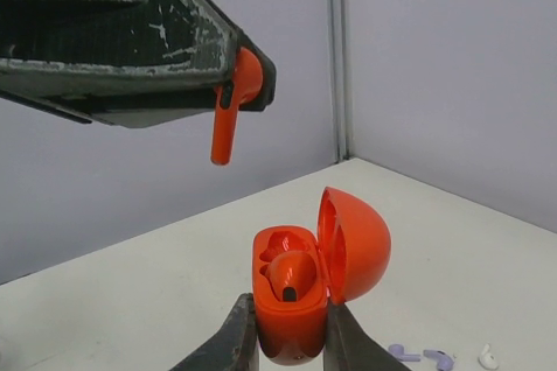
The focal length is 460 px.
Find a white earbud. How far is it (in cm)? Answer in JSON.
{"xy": [488, 357], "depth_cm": 44.4}
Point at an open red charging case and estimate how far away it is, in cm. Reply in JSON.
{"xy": [356, 244], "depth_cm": 12.2}
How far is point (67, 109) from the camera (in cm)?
16.1
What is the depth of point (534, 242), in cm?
61.5
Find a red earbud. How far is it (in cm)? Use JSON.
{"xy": [225, 124], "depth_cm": 12.8}
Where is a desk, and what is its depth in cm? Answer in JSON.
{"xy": [555, 308], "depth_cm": 50.0}
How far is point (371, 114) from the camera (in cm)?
88.0
